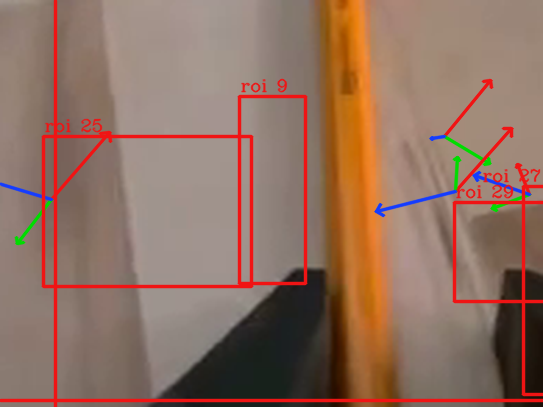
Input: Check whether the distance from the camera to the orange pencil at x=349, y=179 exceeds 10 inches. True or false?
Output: False
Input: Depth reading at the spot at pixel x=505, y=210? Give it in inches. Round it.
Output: About 4 inches
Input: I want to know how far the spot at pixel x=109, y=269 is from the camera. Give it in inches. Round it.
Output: About 4 inches
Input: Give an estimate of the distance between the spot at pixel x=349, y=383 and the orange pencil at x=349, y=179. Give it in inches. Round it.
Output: About 1 inch
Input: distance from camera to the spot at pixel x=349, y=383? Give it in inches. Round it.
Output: About 4 inches
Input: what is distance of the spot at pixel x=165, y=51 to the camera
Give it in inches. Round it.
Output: About 5 inches
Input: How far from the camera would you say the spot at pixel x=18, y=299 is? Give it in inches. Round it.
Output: About 4 inches
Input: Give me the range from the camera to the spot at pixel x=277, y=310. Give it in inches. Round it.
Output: About 4 inches
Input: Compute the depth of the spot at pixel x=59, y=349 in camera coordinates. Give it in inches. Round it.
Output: About 4 inches
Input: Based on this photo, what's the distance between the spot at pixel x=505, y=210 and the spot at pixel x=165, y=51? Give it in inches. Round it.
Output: About 2 inches
